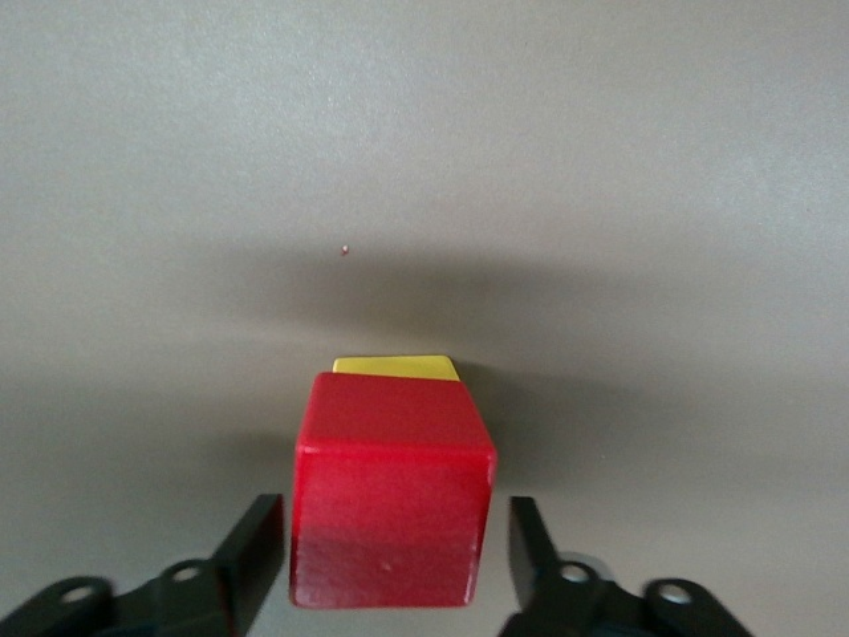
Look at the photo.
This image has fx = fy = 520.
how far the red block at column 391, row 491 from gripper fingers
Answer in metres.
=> ~0.033 metres
